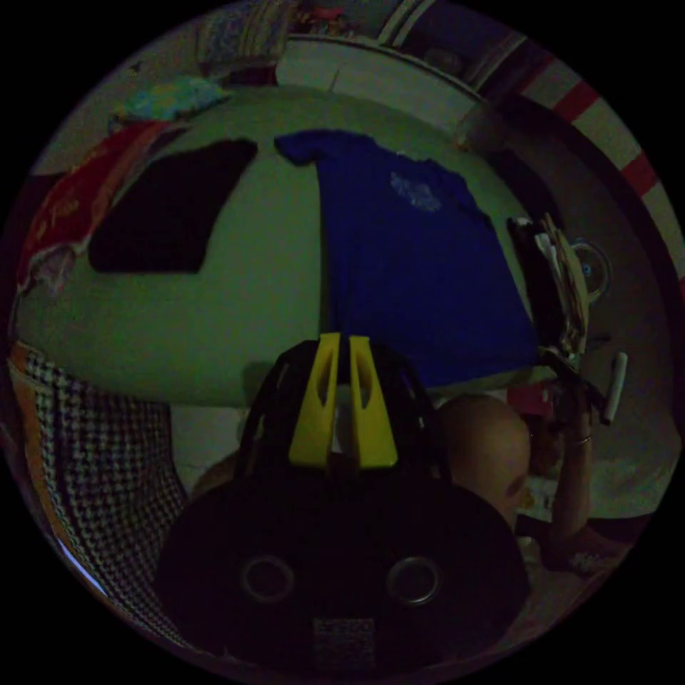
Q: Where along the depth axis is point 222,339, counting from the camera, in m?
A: I'd estimate 0.222 m.
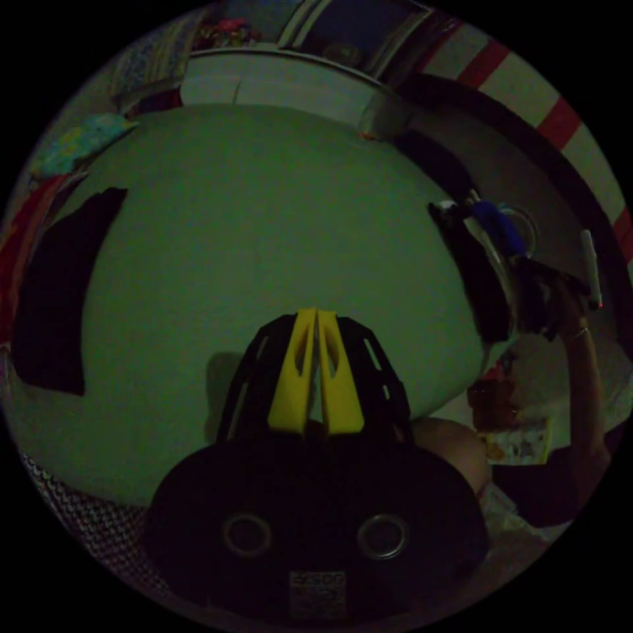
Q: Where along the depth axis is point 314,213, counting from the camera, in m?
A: I'd estimate 0.268 m.
